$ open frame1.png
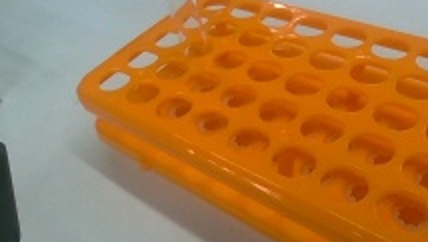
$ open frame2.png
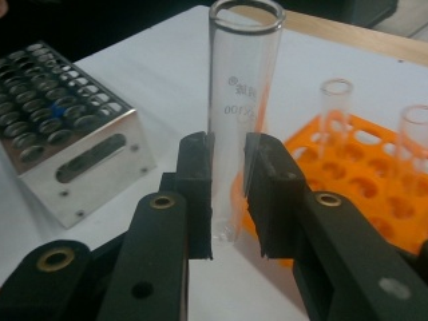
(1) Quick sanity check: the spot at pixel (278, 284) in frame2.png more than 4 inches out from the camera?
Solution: yep
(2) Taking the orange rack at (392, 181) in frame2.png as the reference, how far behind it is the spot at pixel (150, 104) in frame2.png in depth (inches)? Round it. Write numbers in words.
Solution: seven inches
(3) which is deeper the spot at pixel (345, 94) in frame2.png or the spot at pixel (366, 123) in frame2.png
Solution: the spot at pixel (366, 123) in frame2.png
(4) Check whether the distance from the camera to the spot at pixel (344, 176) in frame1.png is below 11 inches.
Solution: yep
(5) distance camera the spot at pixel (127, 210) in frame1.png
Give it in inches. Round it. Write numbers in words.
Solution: nine inches
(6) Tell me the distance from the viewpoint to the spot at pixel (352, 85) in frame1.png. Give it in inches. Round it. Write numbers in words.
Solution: eight inches
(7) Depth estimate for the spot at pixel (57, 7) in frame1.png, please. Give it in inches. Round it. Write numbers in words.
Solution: seventeen inches
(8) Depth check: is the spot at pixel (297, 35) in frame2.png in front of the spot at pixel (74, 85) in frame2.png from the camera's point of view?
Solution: nope
